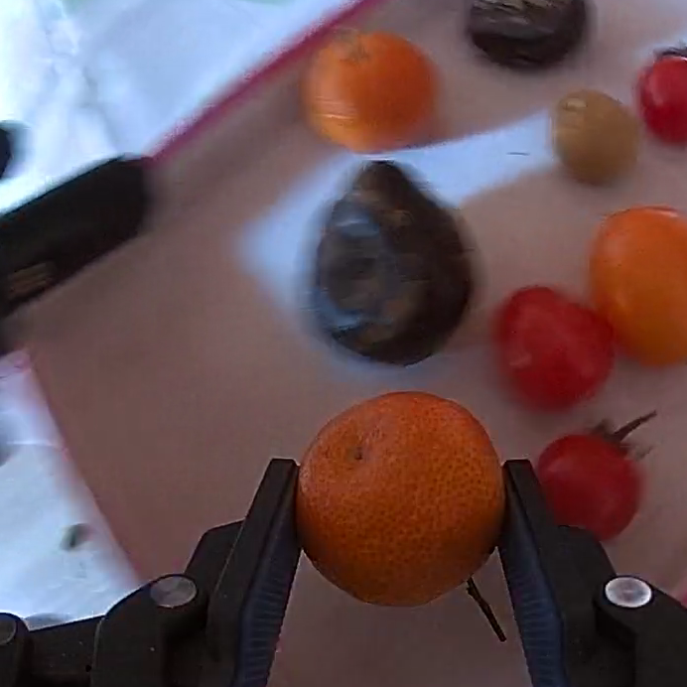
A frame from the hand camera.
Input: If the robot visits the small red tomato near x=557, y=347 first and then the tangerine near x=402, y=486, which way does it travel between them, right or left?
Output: left
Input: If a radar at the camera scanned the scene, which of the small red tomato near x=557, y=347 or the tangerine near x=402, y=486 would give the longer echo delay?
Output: the small red tomato
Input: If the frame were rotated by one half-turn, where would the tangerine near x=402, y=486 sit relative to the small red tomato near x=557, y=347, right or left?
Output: right
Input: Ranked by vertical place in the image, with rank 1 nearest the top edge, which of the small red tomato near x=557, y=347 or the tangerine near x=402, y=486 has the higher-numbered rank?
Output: the tangerine
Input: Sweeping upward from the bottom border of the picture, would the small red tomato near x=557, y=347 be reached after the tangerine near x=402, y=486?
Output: yes
